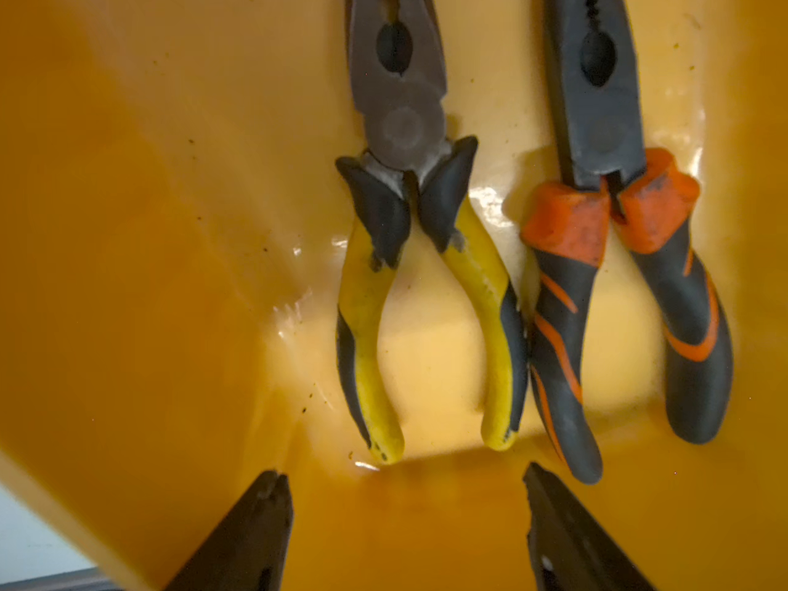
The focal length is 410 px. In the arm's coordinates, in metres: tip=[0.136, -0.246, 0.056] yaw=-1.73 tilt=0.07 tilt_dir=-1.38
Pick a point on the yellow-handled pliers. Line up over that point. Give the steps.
Yellow-handled pliers: at (403, 129)
Where the gripper would land: (393, 360)
Gap right in the image ~ 0.003 m
Gap up in the image ~ 0.072 m
Image right, in the arm's axes = (cos(yaw), sin(yaw)) = (cos(-1.73), sin(-1.73)) = (-0.159, -0.987)
Image up, in the arm's axes = (-sin(yaw), cos(yaw)) = (0.987, -0.159)
Move = gap right * image right + gap up * image up = 0.003 * (-0.159, -0.987) + 0.072 * (0.987, -0.159) = (0.071, -0.014) m
New position = tip + move = (0.136, -0.246) + (0.071, -0.014) = (0.207, -0.260) m
Length of the move = sqrt(0.071**2 + (-0.014)**2) = 0.072 m
Lined up before moving (within 0.02 m)? 0.072 >= 0.02, so no
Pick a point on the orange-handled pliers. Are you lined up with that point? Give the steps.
Orange-handled pliers: at (604, 135)
Where the gripper would land: (393, 360)
Gap right in the image ~ 0.050 m
Gap up in the image ~ 0.070 m
Image right, in the arm's axes = (cos(yaw), sin(yaw)) = (cos(-1.73), sin(-1.73)) = (-0.159, -0.987)
Image up, in the arm's axes = (-sin(yaw), cos(yaw)) = (0.987, -0.159)
Move = gap right * image right + gap up * image up = 0.050 * (-0.159, -0.987) + 0.070 * (0.987, -0.159) = (0.061, -0.060) m
New position = tip + move = (0.136, -0.246) + (0.061, -0.060) = (0.197, -0.306) m
Length of the move = sqrt(0.061**2 + (-0.060)**2) = 0.086 m
Lined up (within 0.02 m)? 0.086 >= 0.02, so no
